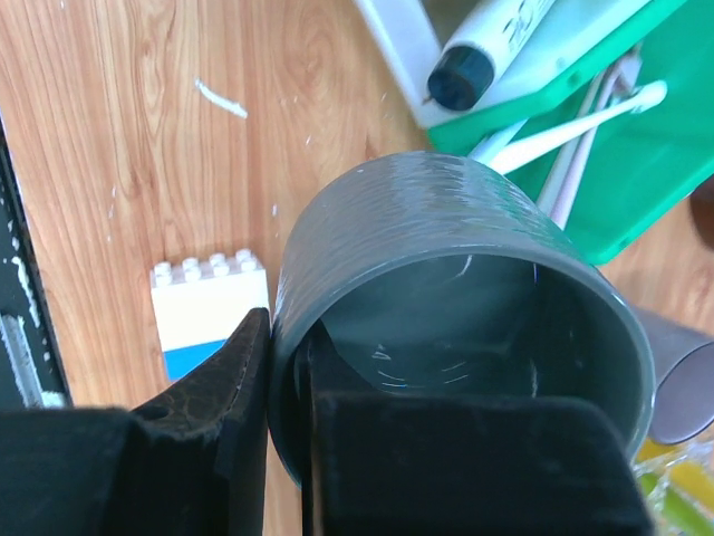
Along the viewing direction, how far away is pixel <49, 366> in inches? No need to be exact.

11

What's the camera-distance offset of pixel <549, 114> beyond pixel <136, 163> in inches? No need to be exact.

3

What's the camera's distance to pixel <625, 307> in inches? No need to be exact.

4

What's the z-distance of pixel <28, 106> from the camera in inches? No need to be exact.

9

How far off is pixel <317, 379> from whoever took this picture in inches? No need to be exact.

4

Is pixel <201, 73> more distant from the camera than 20 inches? Yes or no?

No

